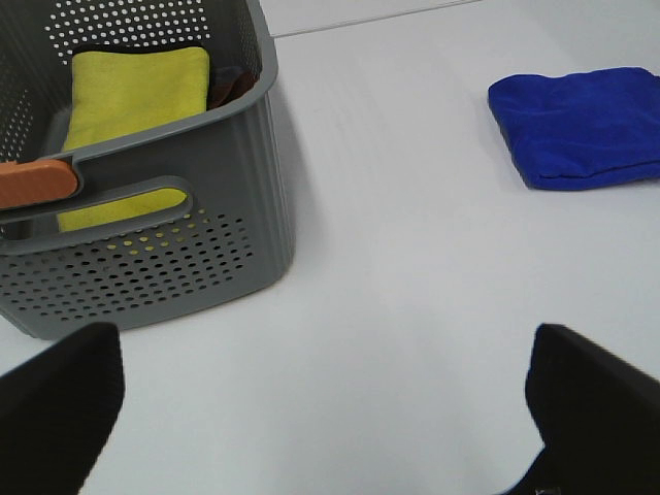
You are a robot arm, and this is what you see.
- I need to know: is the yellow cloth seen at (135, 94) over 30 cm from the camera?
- yep
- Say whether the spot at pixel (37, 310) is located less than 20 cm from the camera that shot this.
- nope
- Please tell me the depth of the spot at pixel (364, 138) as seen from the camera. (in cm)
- Roughly 52.5 cm.
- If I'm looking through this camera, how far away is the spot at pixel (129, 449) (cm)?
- About 35.4 cm.
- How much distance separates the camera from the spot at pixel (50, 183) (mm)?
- Estimated at 265 mm.
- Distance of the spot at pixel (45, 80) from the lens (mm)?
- Roughly 559 mm.
